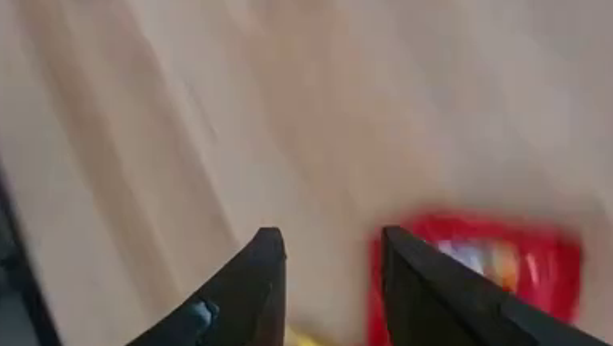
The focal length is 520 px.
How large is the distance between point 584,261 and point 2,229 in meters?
0.294

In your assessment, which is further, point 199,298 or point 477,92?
point 477,92

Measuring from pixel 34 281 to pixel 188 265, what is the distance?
118 millimetres

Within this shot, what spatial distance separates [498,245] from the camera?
176 millimetres

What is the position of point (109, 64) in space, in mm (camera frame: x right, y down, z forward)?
(-102, -56, 266)

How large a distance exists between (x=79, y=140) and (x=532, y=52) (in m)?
0.226

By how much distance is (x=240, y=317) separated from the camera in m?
0.066

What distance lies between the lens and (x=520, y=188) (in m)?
0.178

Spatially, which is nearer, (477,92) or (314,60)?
(477,92)

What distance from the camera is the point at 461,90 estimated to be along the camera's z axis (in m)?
0.185

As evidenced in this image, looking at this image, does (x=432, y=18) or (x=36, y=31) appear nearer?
(x=432, y=18)

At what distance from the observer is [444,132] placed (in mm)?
189

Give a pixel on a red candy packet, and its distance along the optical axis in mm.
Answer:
(508, 266), 173 mm

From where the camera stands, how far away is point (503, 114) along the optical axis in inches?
7.05

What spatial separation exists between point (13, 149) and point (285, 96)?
19.0 centimetres

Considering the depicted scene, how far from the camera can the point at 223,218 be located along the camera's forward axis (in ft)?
0.777

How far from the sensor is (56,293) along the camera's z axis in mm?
294

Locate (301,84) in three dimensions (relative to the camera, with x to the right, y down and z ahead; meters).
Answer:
(-0.002, -0.037, 0.214)
